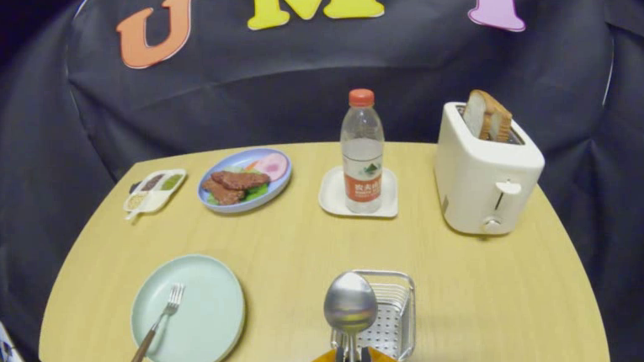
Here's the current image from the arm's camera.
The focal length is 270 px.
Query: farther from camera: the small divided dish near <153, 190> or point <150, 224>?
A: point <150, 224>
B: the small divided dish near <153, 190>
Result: B
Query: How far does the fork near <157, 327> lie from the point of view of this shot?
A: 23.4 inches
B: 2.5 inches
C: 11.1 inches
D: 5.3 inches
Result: C
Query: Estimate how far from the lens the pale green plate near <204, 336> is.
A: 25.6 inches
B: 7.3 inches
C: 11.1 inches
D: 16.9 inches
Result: C
